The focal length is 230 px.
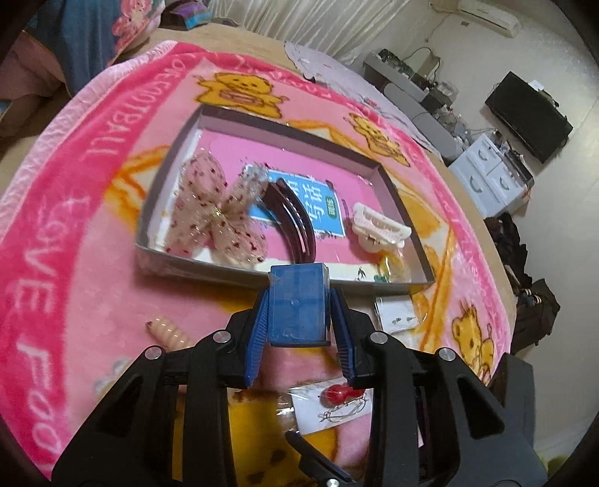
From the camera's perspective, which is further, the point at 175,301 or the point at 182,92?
the point at 182,92

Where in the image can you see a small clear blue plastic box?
(298,305)

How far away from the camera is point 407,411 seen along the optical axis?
0.044 metres

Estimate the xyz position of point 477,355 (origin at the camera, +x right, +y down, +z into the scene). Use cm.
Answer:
(30.6, 20.0, 26.8)

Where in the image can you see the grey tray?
(210, 260)

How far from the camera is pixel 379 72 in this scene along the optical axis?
2.044 metres

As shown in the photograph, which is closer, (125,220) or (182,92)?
(125,220)

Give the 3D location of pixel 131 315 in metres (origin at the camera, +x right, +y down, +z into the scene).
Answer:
(-0.119, 0.054, 0.126)

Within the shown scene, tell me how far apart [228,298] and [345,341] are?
0.376ft

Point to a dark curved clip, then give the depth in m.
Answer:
(292,214), 0.217 m

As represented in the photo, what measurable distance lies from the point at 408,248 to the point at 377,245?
0.069 m

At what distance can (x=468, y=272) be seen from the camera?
0.407 metres

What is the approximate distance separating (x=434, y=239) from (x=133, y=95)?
0.596 m

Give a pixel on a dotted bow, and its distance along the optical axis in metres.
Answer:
(217, 214), 0.180 metres

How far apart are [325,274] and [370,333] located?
1.77 inches

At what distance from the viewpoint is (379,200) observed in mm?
355

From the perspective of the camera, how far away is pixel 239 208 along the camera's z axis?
0.627ft

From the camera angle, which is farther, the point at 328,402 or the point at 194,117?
the point at 194,117

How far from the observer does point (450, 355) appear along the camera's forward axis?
0.061 meters

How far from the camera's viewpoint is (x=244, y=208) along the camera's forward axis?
0.635 feet

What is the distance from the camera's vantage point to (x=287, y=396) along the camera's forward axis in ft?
0.462
